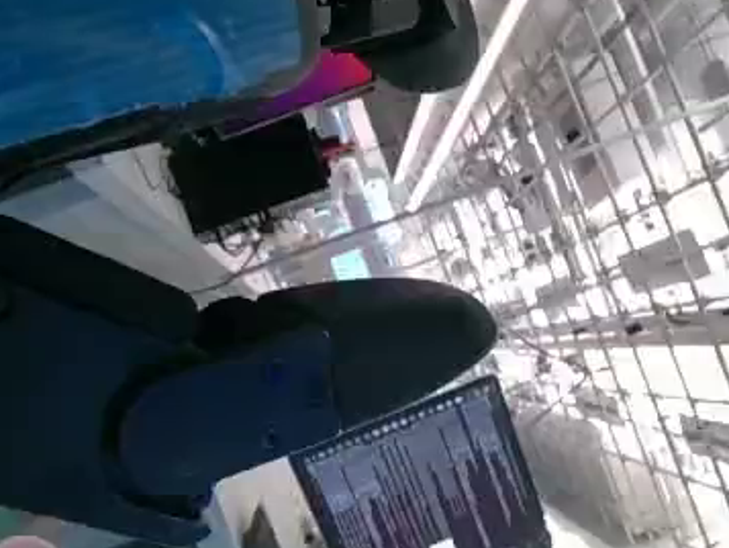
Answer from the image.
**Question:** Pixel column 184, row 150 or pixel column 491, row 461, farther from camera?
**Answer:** Pixel column 184, row 150.

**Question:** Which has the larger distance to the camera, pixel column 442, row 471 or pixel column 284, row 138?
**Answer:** Pixel column 284, row 138.

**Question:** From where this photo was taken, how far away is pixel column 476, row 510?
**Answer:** Approximately 125 cm.

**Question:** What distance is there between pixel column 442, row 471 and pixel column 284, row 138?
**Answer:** Approximately 96 cm.

